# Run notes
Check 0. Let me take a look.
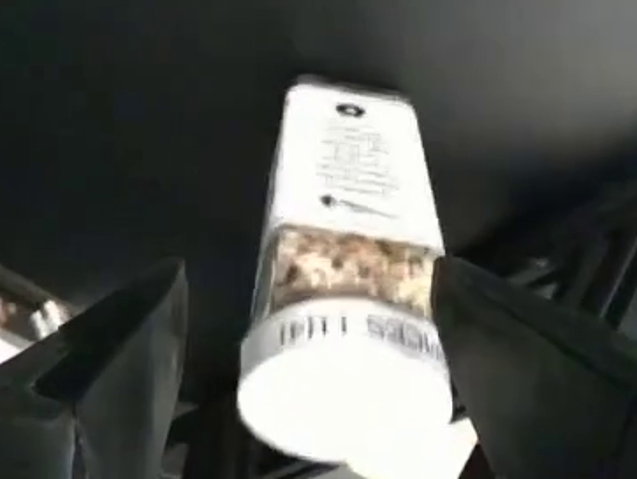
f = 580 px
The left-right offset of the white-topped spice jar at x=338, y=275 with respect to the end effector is 0.7 cm right.
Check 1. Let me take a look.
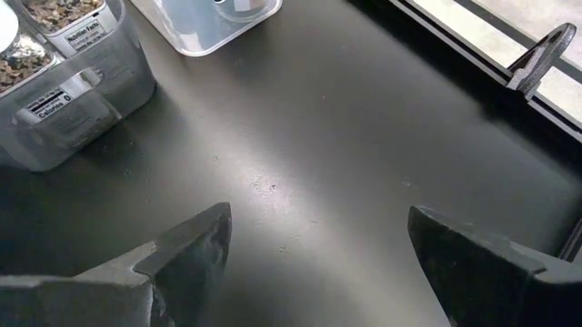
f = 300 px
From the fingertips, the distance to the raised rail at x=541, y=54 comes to 29.7 cm.
